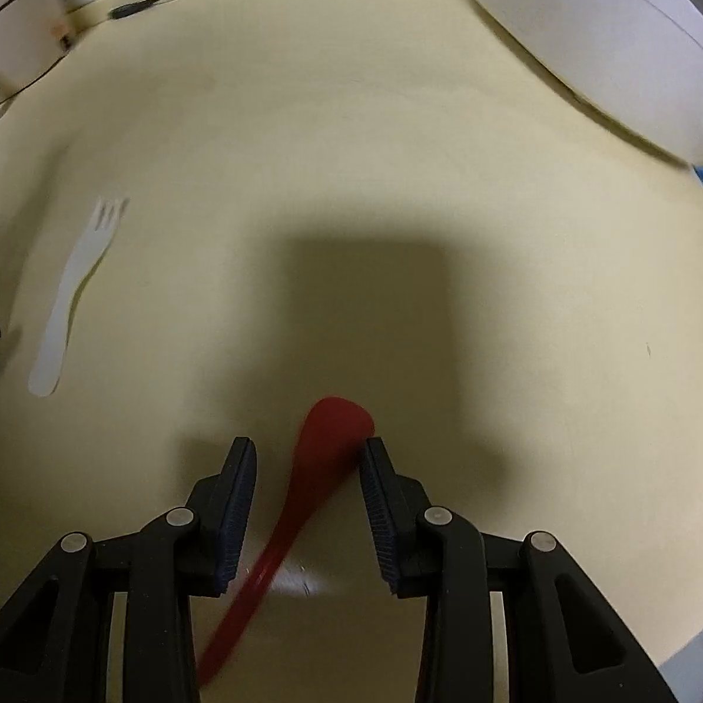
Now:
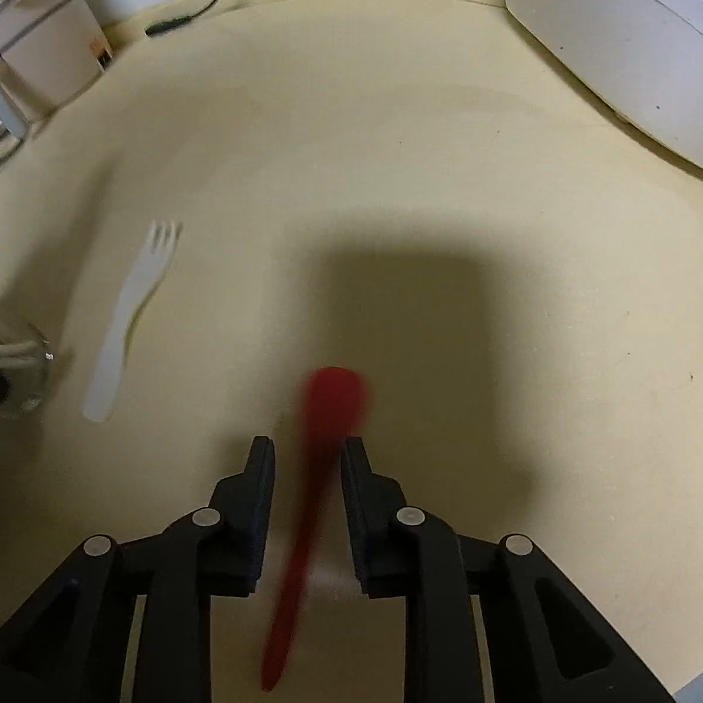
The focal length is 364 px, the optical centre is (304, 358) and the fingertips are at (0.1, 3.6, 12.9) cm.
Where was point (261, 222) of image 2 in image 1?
[211, 199]
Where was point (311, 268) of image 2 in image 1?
[266, 248]
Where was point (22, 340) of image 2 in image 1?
out of view
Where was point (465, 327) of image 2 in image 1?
[430, 311]
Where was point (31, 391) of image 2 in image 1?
out of view
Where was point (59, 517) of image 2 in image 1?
[13, 498]
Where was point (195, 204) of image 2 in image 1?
[144, 181]
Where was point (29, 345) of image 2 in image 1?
out of view
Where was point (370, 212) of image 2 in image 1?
[331, 195]
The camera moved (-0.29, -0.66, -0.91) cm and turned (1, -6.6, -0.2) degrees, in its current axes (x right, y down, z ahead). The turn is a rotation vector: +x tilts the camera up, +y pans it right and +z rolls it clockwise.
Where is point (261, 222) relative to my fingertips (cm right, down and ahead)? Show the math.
Same point in image 1: (211, 199)
Lens distortion: too large to triangulate
Depth by eye ≈ 17.6 cm
Right of the camera ≈ -2.2 cm
Down from the camera ≈ -7.0 cm
From the fingertips = (right, down, depth) - fingertips = (-2.2, -7.0, 17.6) - (0.1, 3.6, 12.9) = (-2.3, -10.6, 4.7) cm
Between the fingers? no
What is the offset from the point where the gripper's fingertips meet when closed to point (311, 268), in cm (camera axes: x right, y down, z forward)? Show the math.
Same point in image 1: (266, 248)
Lens distortion: too large to triangulate
Depth by eye ≈ 16.3 cm
Right of the camera = (x - centre x) · depth / focal length = (311 - 304) · 16.3 / 364 = 0.3 cm
Down from the camera = (y - centre y) · depth / focal length = (268 - 358) · 16.3 / 364 = -4.0 cm
From the fingertips = (right, down, depth) - fingertips = (0.3, -4.0, 16.3) - (0.1, 3.6, 12.9) = (0.2, -7.6, 3.4) cm
Between the fingers? no
